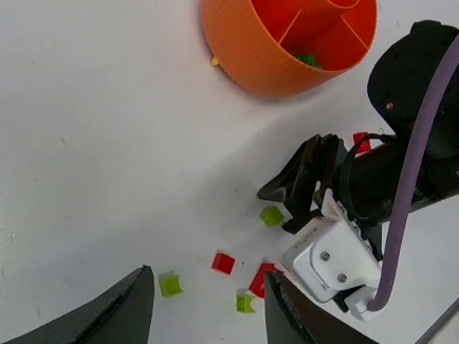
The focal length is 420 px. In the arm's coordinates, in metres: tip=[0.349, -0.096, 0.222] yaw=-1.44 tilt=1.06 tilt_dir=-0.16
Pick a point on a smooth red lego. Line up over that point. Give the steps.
Smooth red lego: pixel (223, 263)
Spot straight below the gripper: (96, 273)
Offset right in the picture ≈ 0.115 m
Offset up in the picture ≈ 0.011 m
Picture right, in the arm's axes = (cos(yaw), sin(yaw)) = (cos(-1.44), sin(-1.44)) = (0.130, -0.991)
Picture up, in the arm's axes = (-sin(yaw), cos(yaw)) = (0.991, 0.130)
Move = offset right * picture right + offset up * picture up = 0.115 * (0.130, -0.991) + 0.011 * (0.991, 0.130) = (0.026, -0.113) m
Target = tip + move = (0.349, -0.096) + (0.026, -0.113) = (0.375, -0.209) m
Length of the move = sqrt(0.026^2 + (-0.113)^2) = 0.116 m
Lined up before the move (within 0.02 m)? 0.116 >= 0.02, so no
